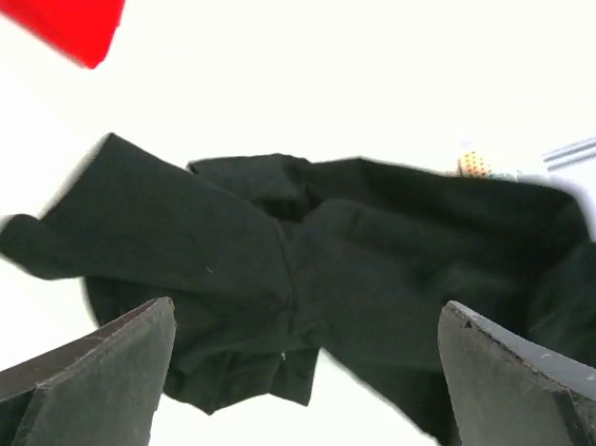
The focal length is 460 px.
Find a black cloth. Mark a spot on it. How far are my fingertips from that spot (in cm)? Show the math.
Where the fingertips would meet: at (301, 312), depth ~ 14.9 cm
Black cloth: at (308, 257), depth ~ 35.2 cm
Ahead = object depth - fingertip depth = 35.2 - 14.9 = 20.3 cm
Right of the fingertips ~ 0.5 cm
Down from the fingertips ~ -1.6 cm
Total distance = sqrt(ahead**2 + right**2 + down**2) = sqrt(20.3**2 + 0.5**2 + (-1.6)**2) = 20.4 cm
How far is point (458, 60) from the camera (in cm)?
72.8
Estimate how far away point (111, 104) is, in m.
0.32
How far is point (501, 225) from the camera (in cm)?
37.5
